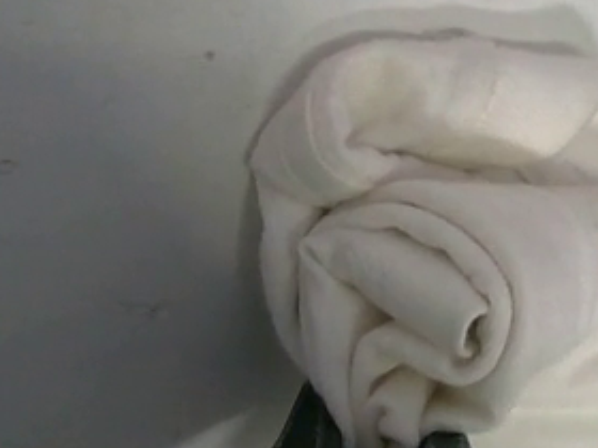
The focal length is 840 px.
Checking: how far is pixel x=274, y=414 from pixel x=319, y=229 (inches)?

About 1.8 inches.

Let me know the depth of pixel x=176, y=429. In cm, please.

About 14.4 centimetres.

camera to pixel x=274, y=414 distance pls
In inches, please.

About 6.2 inches.

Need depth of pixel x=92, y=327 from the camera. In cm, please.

About 12.4 centimetres.

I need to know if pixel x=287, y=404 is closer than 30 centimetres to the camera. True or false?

True.

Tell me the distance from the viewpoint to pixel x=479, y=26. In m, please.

About 0.141 metres.

